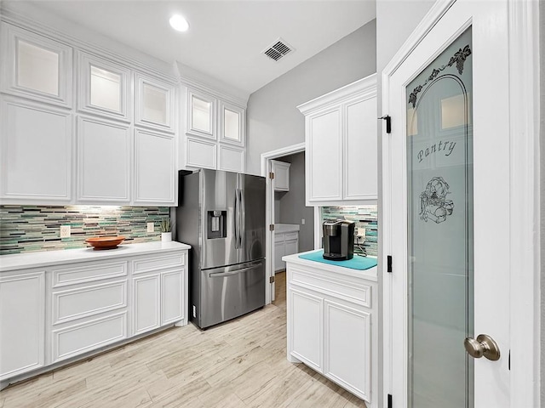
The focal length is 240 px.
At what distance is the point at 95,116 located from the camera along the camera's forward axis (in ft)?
8.18

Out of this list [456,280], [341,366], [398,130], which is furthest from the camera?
[341,366]

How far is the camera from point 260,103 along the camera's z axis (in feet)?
11.8

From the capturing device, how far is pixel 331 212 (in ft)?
8.08

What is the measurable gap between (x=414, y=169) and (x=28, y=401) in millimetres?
3008

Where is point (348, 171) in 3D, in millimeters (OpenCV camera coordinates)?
(655, -282, 2039)

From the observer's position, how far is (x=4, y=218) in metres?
2.21

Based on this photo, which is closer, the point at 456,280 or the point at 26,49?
the point at 456,280

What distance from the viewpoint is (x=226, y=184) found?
2.93 meters

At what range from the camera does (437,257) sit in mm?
1050

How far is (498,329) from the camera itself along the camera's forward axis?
2.19 ft

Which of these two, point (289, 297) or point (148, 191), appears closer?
point (289, 297)

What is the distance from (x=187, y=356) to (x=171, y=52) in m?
3.32

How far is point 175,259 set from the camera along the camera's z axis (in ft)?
9.07

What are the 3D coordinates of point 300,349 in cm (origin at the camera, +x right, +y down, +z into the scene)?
(24, 126, 204)

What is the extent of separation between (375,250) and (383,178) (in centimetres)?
90

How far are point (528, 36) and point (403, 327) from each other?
4.17 ft

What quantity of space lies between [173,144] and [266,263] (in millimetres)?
2040

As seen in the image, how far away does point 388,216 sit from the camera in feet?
4.55

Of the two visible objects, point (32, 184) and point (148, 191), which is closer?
point (32, 184)

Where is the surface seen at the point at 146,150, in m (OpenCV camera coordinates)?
(-1.52, -0.65, 2.85)

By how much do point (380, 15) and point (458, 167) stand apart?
1.22m

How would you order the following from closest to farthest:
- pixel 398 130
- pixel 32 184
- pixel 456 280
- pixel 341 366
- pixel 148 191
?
pixel 456 280
pixel 398 130
pixel 341 366
pixel 32 184
pixel 148 191
